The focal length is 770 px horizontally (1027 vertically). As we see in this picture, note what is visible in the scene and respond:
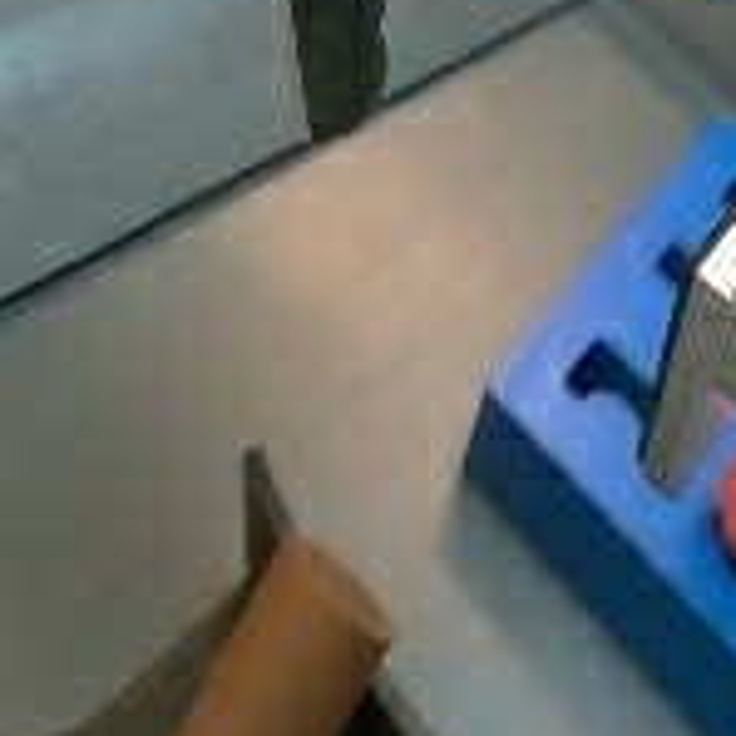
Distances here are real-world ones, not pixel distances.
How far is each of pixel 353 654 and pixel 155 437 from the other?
0.527 ft

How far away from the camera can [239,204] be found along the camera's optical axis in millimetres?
418

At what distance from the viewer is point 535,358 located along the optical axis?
1.072ft

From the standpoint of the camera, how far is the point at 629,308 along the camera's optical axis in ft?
1.139

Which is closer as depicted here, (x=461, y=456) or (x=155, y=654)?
(x=155, y=654)

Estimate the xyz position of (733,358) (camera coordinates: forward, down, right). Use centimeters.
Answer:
(10.1, -0.1, 5.0)

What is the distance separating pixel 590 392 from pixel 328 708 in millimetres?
189

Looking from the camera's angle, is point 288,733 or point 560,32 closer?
point 288,733

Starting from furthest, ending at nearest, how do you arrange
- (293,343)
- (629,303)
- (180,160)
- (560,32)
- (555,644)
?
1. (560,32)
2. (180,160)
3. (293,343)
4. (629,303)
5. (555,644)

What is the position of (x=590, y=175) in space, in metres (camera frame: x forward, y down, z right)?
(0.465, -0.089, 0.137)

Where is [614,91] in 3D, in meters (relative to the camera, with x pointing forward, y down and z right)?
(0.508, -0.140, 0.167)

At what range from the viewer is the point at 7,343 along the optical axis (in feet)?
1.183

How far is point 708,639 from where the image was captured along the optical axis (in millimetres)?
280

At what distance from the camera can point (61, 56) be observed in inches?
14.78

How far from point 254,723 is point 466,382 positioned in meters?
0.195

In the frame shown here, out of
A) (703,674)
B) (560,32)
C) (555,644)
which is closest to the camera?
(703,674)

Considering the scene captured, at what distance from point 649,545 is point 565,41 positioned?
0.327 meters

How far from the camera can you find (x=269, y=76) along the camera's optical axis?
428mm

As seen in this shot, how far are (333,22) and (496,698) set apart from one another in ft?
0.738

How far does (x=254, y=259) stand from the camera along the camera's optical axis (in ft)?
1.315

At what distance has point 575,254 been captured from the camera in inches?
16.95

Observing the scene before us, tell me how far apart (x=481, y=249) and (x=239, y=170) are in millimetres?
133
